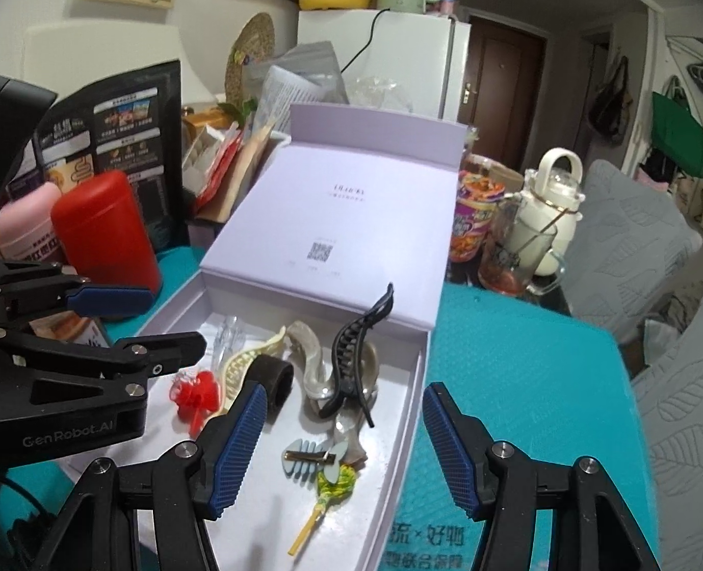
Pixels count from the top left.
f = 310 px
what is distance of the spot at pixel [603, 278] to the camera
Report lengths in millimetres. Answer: 514 millimetres
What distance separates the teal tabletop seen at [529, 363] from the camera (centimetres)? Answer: 27.8 centimetres
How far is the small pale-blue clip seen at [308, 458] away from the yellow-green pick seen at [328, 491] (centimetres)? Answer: 2.8 centimetres
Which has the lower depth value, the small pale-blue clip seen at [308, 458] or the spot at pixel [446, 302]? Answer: the small pale-blue clip seen at [308, 458]
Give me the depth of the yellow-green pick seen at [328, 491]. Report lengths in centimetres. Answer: 16.8 centimetres
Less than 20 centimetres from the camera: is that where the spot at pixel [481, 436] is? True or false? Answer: true
